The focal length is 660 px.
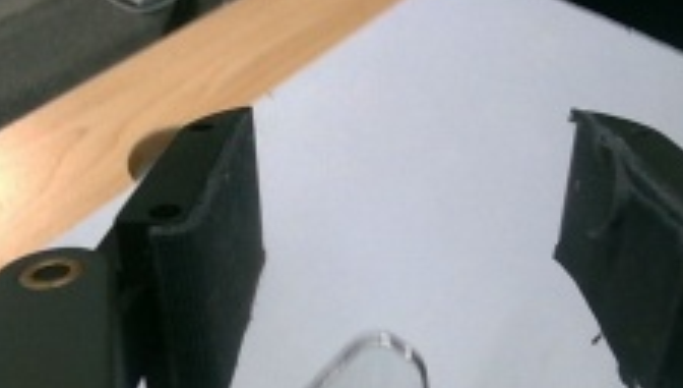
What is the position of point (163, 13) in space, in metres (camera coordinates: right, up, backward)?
(-0.387, 0.391, -1.478)

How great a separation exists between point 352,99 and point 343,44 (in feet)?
0.159

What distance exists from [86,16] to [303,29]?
117.3 centimetres

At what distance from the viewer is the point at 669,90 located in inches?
14.80

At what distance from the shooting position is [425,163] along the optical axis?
1.073 ft

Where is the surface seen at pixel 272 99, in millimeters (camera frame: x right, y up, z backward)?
(-36, 49, -354)

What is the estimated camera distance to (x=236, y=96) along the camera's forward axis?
0.383 metres

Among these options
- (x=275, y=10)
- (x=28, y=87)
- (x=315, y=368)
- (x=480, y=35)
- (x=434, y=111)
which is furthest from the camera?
(x=28, y=87)

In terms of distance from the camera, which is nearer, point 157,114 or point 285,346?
point 285,346

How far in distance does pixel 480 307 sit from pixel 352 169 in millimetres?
94

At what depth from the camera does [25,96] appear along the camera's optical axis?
1276mm

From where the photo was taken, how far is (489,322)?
0.264m

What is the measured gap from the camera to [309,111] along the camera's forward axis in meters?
0.349

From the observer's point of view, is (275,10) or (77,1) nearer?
(275,10)

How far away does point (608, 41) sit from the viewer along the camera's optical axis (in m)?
0.404

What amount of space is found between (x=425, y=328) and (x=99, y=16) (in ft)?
4.528

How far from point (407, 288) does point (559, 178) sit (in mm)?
105

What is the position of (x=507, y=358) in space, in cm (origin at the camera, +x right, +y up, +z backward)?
(6.5, -6.4, -25.4)

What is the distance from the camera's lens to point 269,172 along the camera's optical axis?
12.54 inches

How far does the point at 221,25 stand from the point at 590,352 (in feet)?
0.979

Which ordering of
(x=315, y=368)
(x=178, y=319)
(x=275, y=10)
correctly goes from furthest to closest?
1. (x=275, y=10)
2. (x=315, y=368)
3. (x=178, y=319)

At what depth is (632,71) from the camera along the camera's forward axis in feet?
1.260
